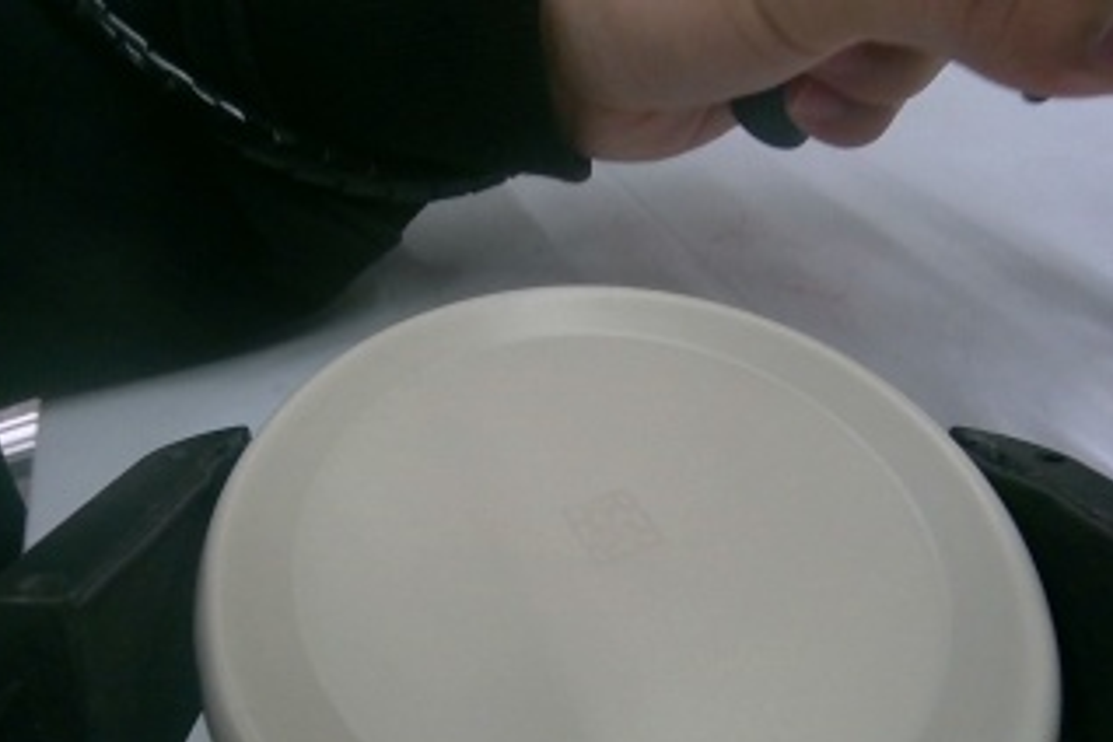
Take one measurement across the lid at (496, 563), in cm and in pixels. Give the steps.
Real size ≈ 7.6 cm
Edges: (204, 563), (1030, 563)
Size in the image = 1030 − 204 = 826 px
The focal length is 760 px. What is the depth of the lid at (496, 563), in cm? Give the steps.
Depth = focal length × real size ÷ size in the image = 760 × 7.6 ÷ 826 = 7.0 cm
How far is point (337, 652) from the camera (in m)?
0.064
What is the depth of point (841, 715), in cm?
6.1
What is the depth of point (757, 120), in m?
0.179
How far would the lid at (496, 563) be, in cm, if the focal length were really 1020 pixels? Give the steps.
Depth = focal length × real size ÷ size in the image = 1020 × 7.6 ÷ 826 = 9.4 cm
